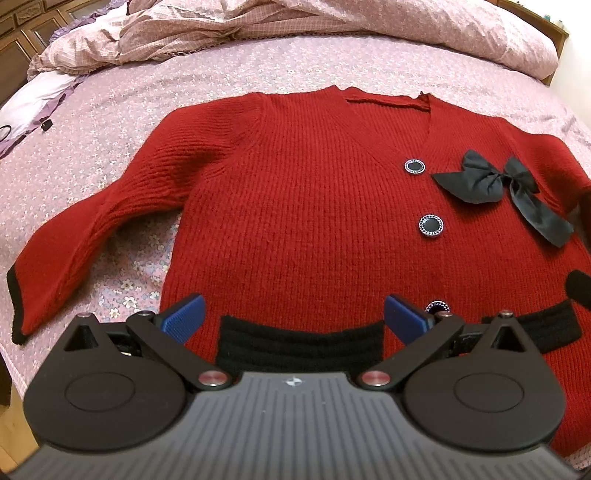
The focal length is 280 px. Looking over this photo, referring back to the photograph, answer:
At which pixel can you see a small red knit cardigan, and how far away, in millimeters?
(303,206), 227 millimeters

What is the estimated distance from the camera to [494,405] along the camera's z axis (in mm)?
41

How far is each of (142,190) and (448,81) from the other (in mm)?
538

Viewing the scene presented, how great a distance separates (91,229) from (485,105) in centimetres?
57.4

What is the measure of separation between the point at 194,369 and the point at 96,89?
2.426 ft

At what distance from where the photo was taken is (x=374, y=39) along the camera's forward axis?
546 mm

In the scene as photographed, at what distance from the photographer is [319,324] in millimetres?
187

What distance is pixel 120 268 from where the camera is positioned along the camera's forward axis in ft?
0.67

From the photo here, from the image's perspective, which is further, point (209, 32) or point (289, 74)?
point (209, 32)

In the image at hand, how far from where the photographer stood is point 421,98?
0.34m

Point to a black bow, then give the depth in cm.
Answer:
(495, 181), 23.8 cm

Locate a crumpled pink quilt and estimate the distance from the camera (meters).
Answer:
[258,26], 0.526 meters

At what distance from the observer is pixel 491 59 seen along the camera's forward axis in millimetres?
535

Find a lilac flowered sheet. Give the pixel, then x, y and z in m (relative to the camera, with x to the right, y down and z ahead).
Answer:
(110, 122), at (-0.307, -0.183, 0.359)

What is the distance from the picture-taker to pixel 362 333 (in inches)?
7.23

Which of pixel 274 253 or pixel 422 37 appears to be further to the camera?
pixel 422 37

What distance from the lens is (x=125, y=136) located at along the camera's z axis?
1.055 feet

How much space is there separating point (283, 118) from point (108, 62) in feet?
2.32

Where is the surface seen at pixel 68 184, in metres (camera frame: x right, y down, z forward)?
(-0.299, -0.063, 0.270)

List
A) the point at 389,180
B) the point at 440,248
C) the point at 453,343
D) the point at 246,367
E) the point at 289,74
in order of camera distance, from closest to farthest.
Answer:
1. the point at 453,343
2. the point at 246,367
3. the point at 440,248
4. the point at 389,180
5. the point at 289,74

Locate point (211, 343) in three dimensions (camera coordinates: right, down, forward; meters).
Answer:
(-0.059, 0.078, 0.178)
